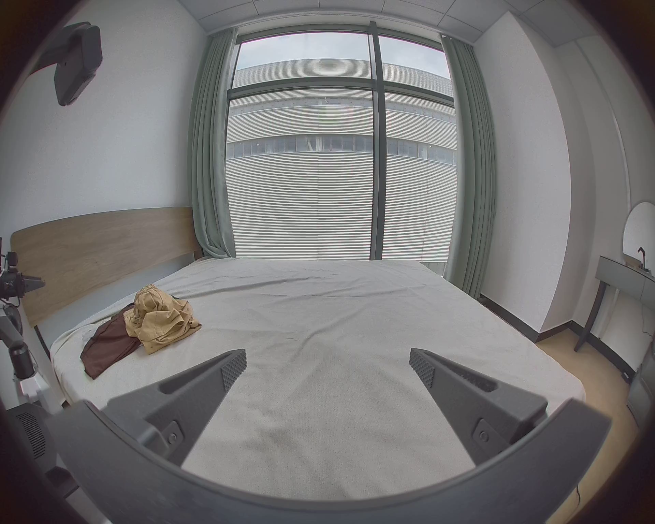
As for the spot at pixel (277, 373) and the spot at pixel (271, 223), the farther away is the spot at pixel (271, 223).
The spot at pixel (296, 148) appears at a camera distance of 1.35 m.
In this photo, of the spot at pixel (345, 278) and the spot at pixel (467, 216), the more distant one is the spot at pixel (467, 216).
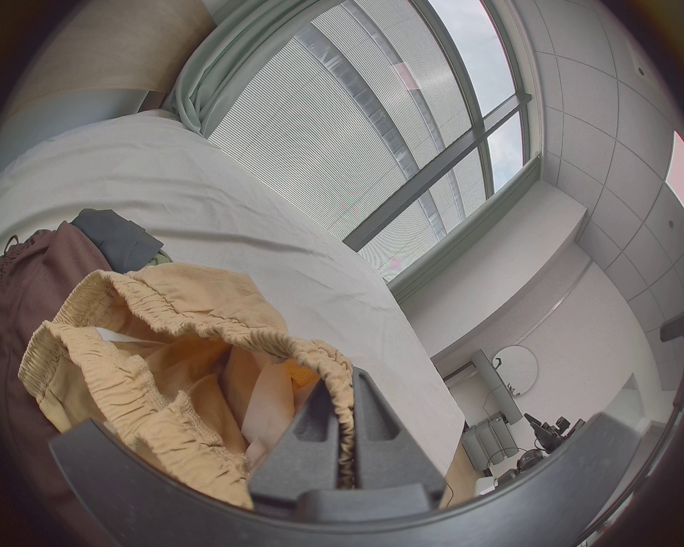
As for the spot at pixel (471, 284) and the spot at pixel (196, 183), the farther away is the spot at pixel (471, 284).
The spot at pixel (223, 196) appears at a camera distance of 0.50 m.
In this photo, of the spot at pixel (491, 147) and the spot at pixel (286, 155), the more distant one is the spot at pixel (491, 147).
